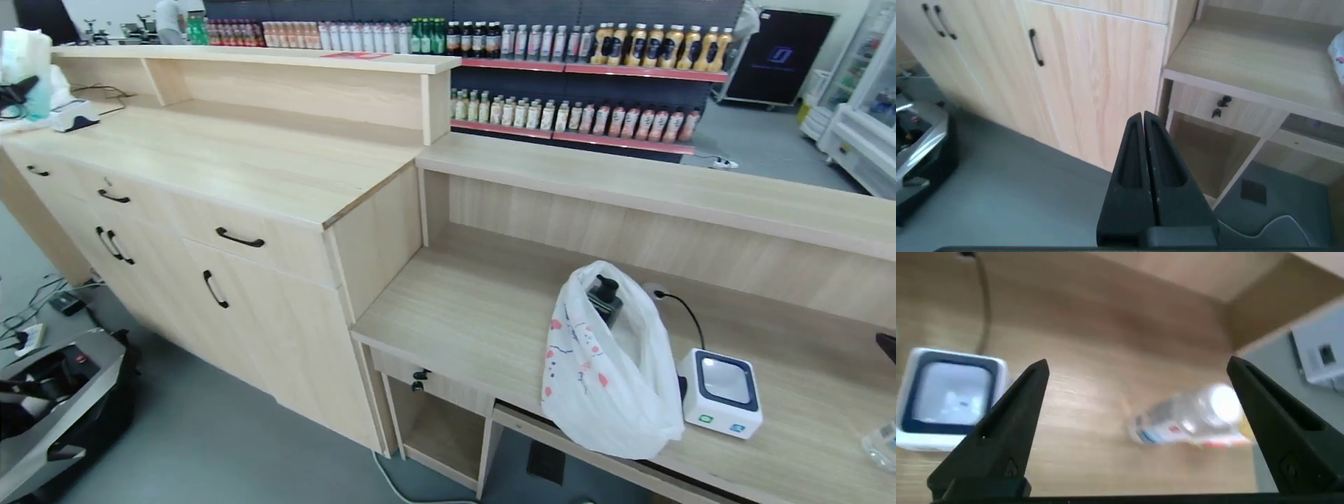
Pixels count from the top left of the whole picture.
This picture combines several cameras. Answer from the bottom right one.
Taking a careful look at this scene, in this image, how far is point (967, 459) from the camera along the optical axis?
0.215ft

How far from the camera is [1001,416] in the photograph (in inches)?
3.19

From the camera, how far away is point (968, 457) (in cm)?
6.6

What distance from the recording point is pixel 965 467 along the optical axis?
0.209 feet
